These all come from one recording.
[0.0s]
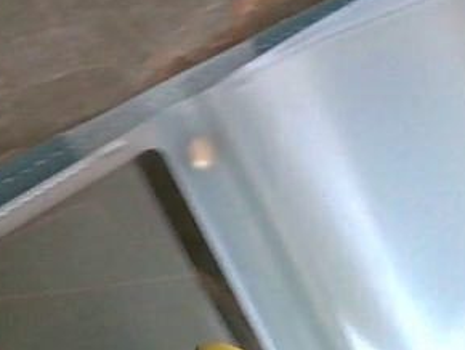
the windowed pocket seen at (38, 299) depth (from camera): 11 cm
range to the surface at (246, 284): 13 cm
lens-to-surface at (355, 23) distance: 14 cm
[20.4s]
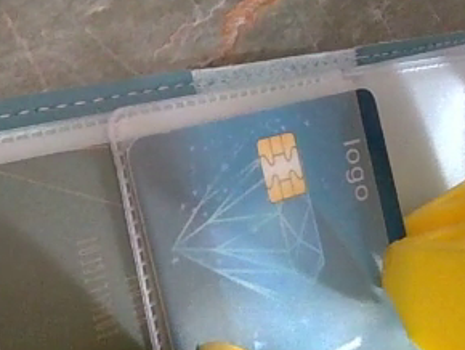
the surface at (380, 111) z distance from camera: 13 cm
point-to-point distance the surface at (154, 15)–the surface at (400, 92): 6 cm
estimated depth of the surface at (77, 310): 9 cm
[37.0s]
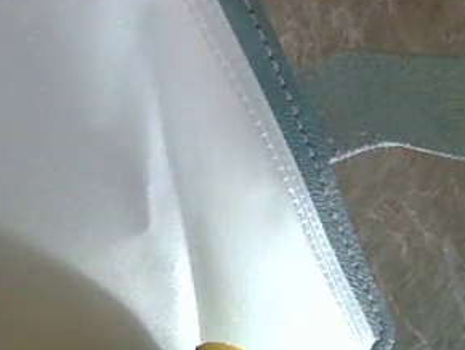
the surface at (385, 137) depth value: 13 cm
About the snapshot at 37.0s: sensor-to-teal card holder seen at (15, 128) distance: 8 cm
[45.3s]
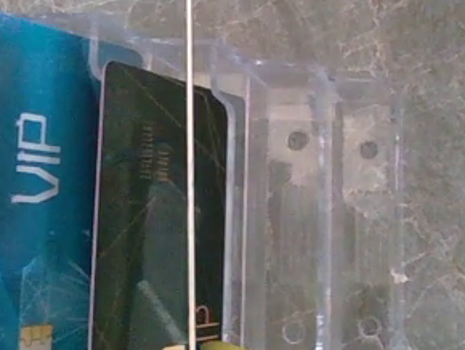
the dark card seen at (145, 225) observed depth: 15 cm
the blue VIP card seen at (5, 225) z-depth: 14 cm
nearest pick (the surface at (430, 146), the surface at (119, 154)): the surface at (119, 154)
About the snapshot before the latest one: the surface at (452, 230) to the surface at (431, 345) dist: 3 cm
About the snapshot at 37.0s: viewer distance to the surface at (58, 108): 8 cm
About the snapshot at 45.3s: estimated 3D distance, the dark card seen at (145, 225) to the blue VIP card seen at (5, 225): 3 cm
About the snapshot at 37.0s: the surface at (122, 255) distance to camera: 9 cm
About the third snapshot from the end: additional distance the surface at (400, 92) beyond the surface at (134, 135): 4 cm
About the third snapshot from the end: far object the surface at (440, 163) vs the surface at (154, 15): the surface at (440, 163)
